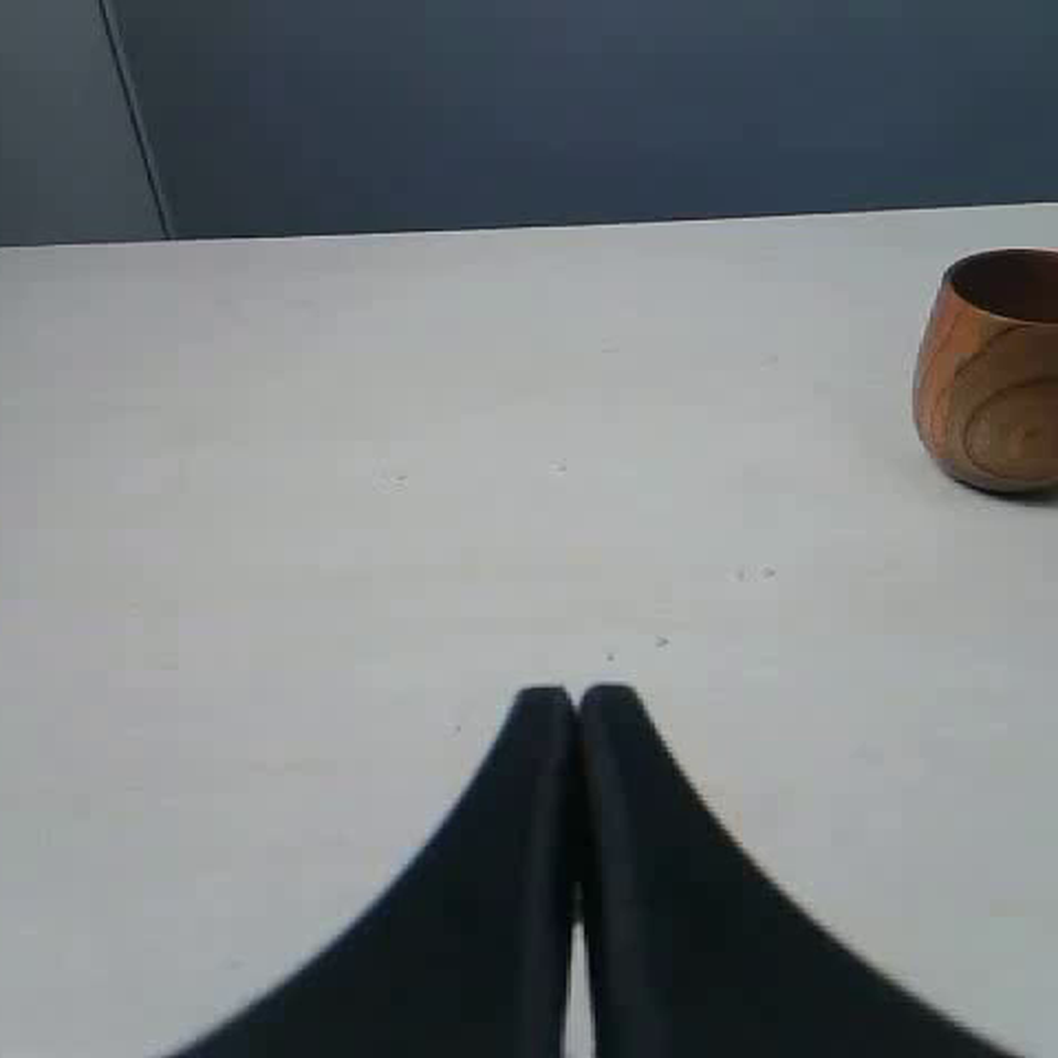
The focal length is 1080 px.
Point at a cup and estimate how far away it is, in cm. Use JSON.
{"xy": [1023, 353], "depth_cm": 38.2}
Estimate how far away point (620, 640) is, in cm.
36.8
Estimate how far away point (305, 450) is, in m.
0.473
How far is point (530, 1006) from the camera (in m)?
0.063
